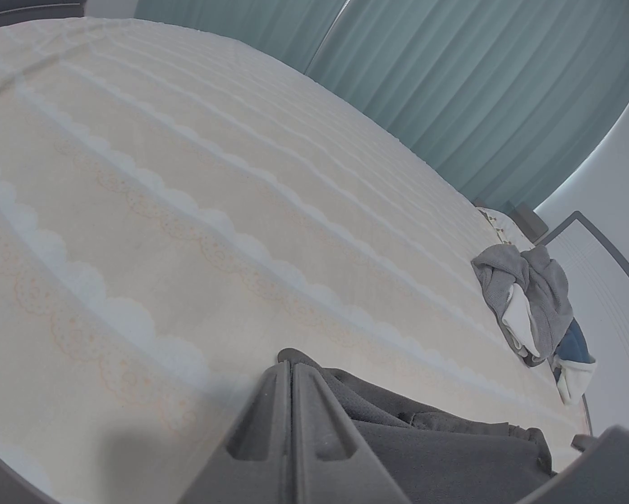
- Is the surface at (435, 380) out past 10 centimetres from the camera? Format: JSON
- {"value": true}
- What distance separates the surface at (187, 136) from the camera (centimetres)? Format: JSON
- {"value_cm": 17.8}
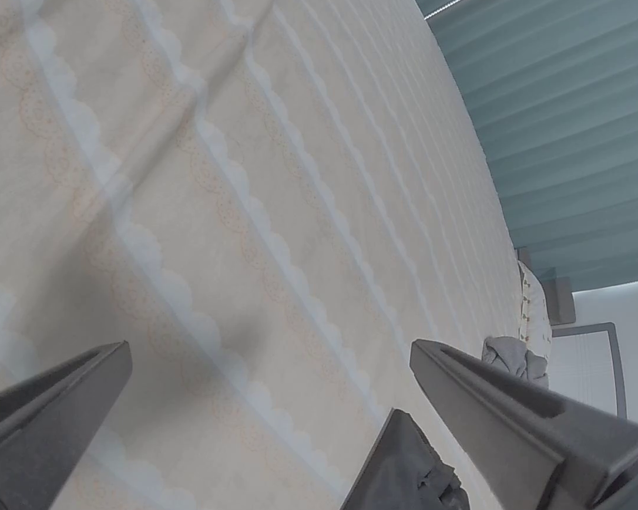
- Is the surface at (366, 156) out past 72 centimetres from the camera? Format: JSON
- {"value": false}
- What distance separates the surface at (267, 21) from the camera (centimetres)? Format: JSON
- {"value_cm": 22.4}
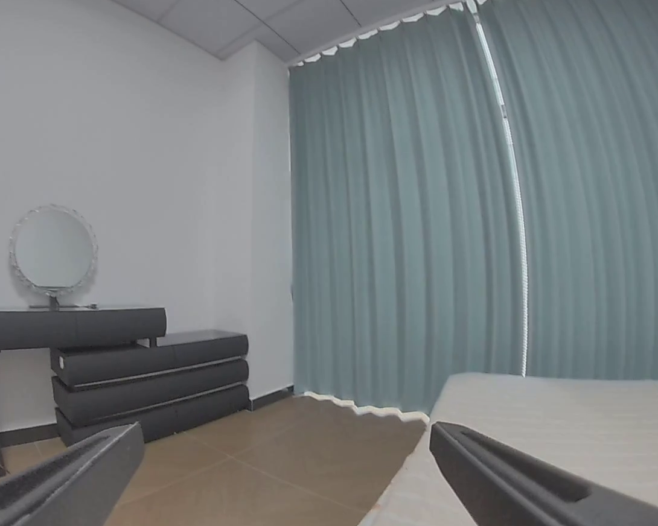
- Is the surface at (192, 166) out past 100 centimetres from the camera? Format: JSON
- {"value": true}
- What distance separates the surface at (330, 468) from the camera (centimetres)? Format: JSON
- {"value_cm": 131.3}
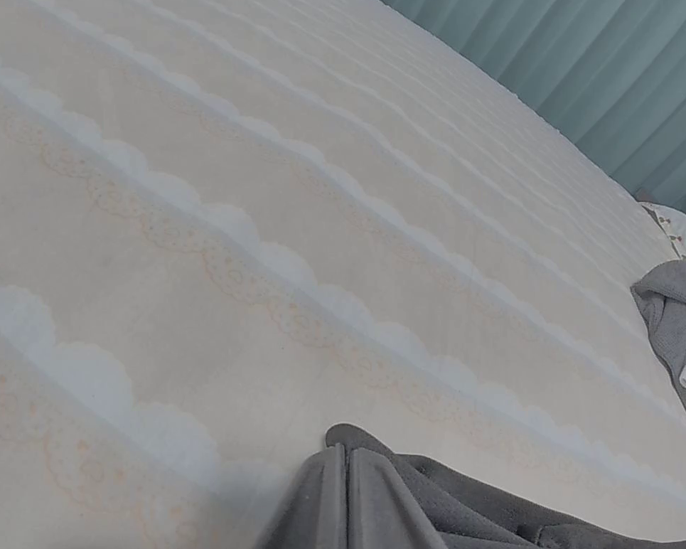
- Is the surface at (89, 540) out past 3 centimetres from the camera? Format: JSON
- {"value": true}
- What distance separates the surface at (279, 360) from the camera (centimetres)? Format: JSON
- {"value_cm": 12.0}
